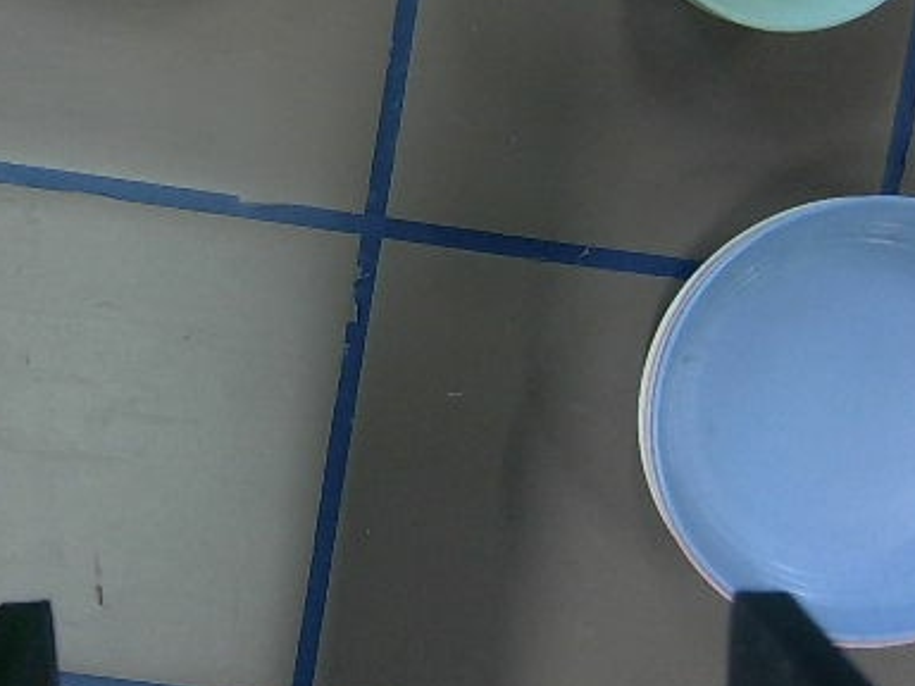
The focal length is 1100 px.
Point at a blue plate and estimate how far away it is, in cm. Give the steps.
Location: (851, 370)
Edges: (848, 198), (848, 644)
Size in pixels = 644 - 198 = 446 px
True size ≈ 20.3 cm
Distance = focal length · true size / size in pixels = 1100 · 20.3 / 446 = 50.1 cm
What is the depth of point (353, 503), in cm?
53.2
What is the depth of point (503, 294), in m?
0.526
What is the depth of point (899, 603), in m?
0.512
